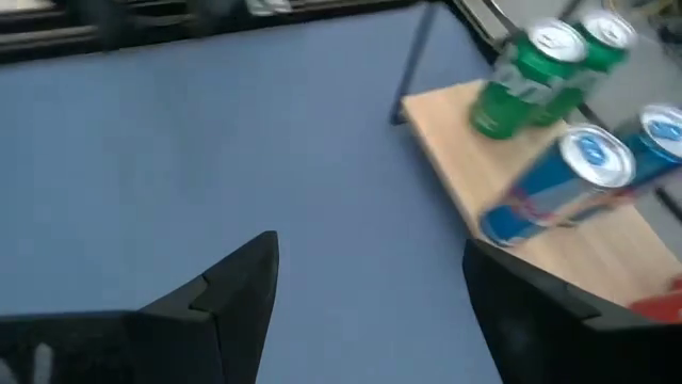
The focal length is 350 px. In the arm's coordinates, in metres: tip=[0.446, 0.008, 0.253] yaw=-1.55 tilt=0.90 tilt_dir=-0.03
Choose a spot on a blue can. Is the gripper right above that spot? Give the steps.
Blue can: at (650, 132)
Spot straight below the gripper: (340, 349)
Gap right in the picture ≈ 0.219 m
Gap up in the picture ≈ 0.129 m
Picture right, in the arm's axes = (cos(yaw), sin(yaw)) = (cos(-1.55), sin(-1.55)) = (0.021, -1.000)
Picture up, in the arm's axes = (-sin(yaw), cos(yaw)) = (1.000, 0.021)
Move = gap right * picture right + gap up * picture up = 0.219 * (0.021, -1.000) + 0.129 * (1.000, 0.021) = (0.134, -0.216) m
New position = tip + move = (0.446, 0.008) + (0.134, -0.216) = (0.580, -0.208) m
Length of the move = sqrt(0.134^2 + (-0.216)^2) = 0.254 m
Lined up (within 0.02 m)? 0.254 >= 0.02, so no
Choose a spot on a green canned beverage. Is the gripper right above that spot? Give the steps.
Green canned beverage: at (610, 33)
Spot straight below the gripper: (340, 349)
Gap right in the picture ≈ 0.240 m
Gap up in the picture ≈ 0.255 m
Picture right, in the arm's axes = (cos(yaw), sin(yaw)) = (cos(-1.55), sin(-1.55)) = (0.021, -1.000)
Picture up, in the arm's axes = (-sin(yaw), cos(yaw)) = (1.000, 0.021)
Move = gap right * picture right + gap up * picture up = 0.240 * (0.021, -1.000) + 0.255 * (1.000, 0.021) = (0.260, -0.235) m
New position = tip + move = (0.446, 0.008) + (0.260, -0.235) = (0.706, -0.227) m
Length of the move = sqrt(0.260^2 + (-0.235)^2) = 0.350 m
Lined up (within 0.02 m)? 0.350 >= 0.02, so no
